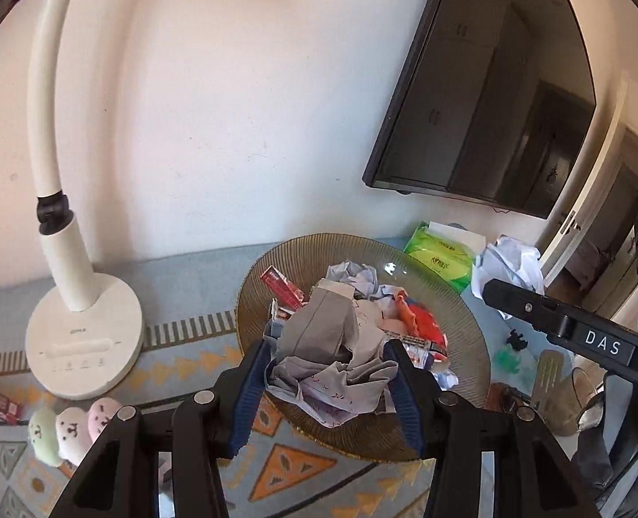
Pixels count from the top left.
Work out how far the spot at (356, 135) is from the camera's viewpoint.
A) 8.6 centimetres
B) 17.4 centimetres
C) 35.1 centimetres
C

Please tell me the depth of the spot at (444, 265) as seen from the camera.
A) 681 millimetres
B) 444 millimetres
B

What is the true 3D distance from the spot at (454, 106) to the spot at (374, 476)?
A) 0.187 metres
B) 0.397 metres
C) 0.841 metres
B

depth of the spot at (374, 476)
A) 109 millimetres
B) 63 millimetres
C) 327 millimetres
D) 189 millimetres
D

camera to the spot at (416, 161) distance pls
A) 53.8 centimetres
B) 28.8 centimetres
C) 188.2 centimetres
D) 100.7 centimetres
B

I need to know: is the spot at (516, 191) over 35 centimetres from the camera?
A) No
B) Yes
B

